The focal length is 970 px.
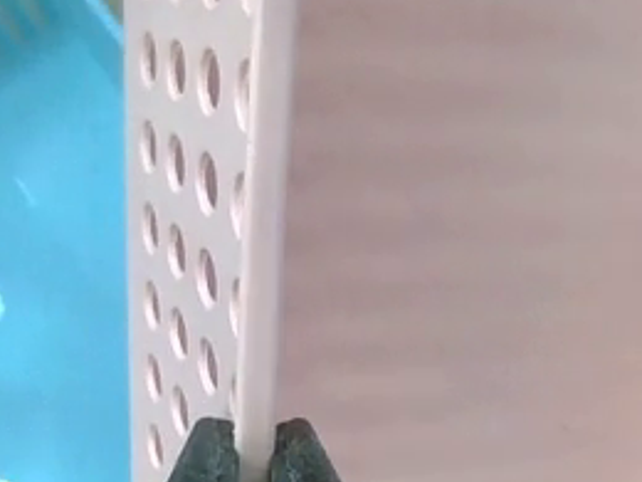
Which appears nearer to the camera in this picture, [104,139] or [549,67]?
[549,67]

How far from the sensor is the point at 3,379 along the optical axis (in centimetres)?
46.1

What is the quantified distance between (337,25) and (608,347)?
0.120m

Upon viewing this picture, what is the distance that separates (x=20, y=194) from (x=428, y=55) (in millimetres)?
322

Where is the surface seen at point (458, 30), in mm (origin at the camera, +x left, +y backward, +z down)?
(-30, -222, -46)

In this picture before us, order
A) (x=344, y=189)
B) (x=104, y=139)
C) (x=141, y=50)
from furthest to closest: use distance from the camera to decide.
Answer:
(x=104, y=139) → (x=344, y=189) → (x=141, y=50)

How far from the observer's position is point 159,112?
16.0 centimetres

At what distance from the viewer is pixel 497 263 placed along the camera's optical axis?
241 mm

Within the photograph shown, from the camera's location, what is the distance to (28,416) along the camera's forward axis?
45.6cm

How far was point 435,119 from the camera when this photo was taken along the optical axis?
22.3 cm

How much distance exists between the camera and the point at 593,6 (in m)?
0.239

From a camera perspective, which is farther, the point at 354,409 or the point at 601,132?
the point at 601,132

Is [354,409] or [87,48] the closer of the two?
[354,409]

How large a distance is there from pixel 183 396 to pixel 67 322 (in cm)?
32.2

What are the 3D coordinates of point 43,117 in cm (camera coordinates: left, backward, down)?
(14.3, -50.0, -6.3)

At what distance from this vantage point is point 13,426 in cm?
45.5

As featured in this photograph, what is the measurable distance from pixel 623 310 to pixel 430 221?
0.072m

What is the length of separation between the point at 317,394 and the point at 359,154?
54mm

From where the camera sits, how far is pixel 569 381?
26.1 centimetres

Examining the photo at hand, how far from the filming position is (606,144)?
25.0cm

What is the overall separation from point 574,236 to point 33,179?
32.0cm

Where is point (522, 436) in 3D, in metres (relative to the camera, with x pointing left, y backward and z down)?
(-0.053, -0.257, 0.052)

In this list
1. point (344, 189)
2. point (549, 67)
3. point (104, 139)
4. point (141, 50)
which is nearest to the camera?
point (141, 50)
